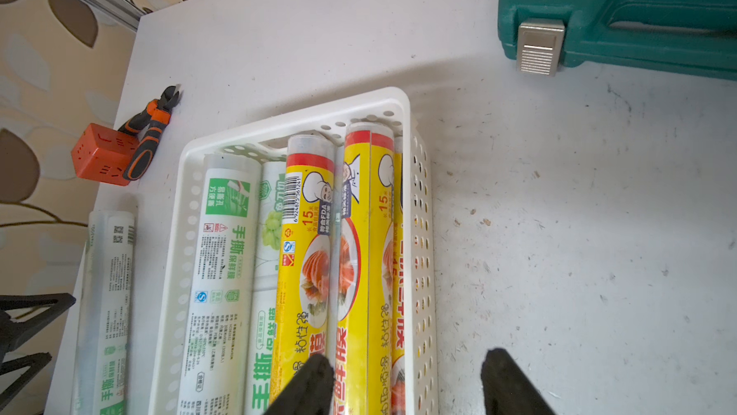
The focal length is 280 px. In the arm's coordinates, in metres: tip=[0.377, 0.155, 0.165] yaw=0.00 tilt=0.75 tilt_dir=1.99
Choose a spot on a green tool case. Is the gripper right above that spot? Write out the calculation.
Green tool case: at (691, 22)
Spot straight below the gripper: (467, 315)
Offset right in the picture ≈ 0.160 m
Offset up in the picture ≈ 0.184 m
Picture right, in the arm's axes = (cos(yaw), sin(yaw)) = (cos(0.00), sin(0.00)) = (1.000, 0.000)
Picture up, in the arm's axes = (-sin(yaw), cos(yaw)) = (0.000, 1.000)
Move = offset right * picture right + offset up * picture up = 0.160 * (1.000, 0.000) + 0.184 * (0.000, 1.000) = (0.160, 0.184) m
New position = tip + move = (0.377, 0.155) + (0.160, 0.184) = (0.537, 0.339) m
Distance to move = sqrt(0.160^2 + 0.184^2) = 0.244 m
Lined up (within 0.02 m)? 0.244 >= 0.02, so no
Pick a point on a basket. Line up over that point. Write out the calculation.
Basket: at (257, 140)
Spot straight below the gripper: (467, 315)
Offset right in the picture ≈ -0.174 m
Offset up in the picture ≈ 0.143 m
Picture right, in the arm's axes = (cos(yaw), sin(yaw)) = (cos(0.00), sin(0.00)) = (1.000, 0.000)
Picture up, in the arm's axes = (-sin(yaw), cos(yaw)) = (0.000, 1.000)
Move = offset right * picture right + offset up * picture up = -0.174 * (1.000, 0.000) + 0.143 * (0.000, 1.000) = (-0.174, 0.143) m
New position = tip + move = (0.377, 0.155) + (-0.174, 0.143) = (0.203, 0.298) m
Distance to move = sqrt((-0.174)^2 + 0.143^2) = 0.225 m
Already lined up (within 0.02 m)? 0.225 >= 0.02, so no
